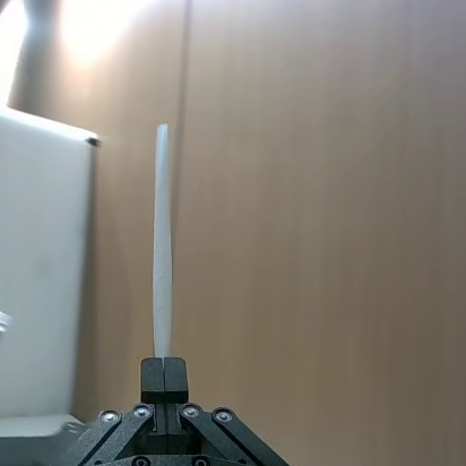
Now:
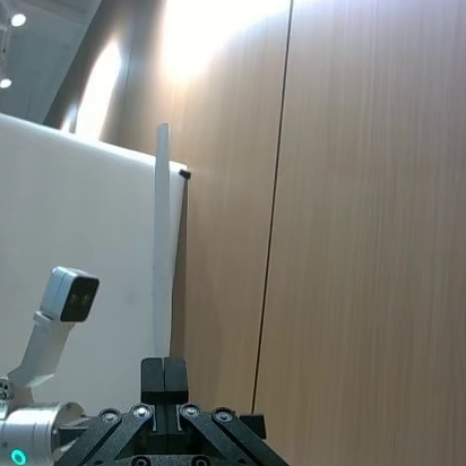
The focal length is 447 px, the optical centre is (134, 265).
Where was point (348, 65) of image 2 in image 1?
[244, 37]
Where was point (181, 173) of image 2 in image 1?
[90, 141]
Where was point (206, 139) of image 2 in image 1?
[113, 107]
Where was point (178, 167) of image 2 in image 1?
[87, 136]
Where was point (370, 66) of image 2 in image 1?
[263, 40]
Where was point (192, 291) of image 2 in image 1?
[104, 260]
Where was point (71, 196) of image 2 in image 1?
out of view
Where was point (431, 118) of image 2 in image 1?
[314, 93]
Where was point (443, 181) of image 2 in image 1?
[324, 152]
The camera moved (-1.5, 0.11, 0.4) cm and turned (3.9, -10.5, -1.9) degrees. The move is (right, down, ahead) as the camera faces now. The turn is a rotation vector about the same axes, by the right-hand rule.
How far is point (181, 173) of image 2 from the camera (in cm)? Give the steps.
In image 1: (90, 141)
Lens distortion: small
Corrected for the turn = (90, 141) rotated by (-3.9, 10.5, 1.9) degrees = (176, 173)
Parallax in x = 176 - 181 = -5 px, too small to triangulate
Estimated depth ≈ 114.8 cm
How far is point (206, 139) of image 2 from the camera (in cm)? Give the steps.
In image 1: (113, 107)
Lens distortion: small
Corrected for the turn = (113, 107) rotated by (-3.9, 10.5, 1.9) degrees = (200, 140)
Parallax in x = 200 - 206 = -6 px, too small to triangulate
Estimated depth ≈ 108.1 cm
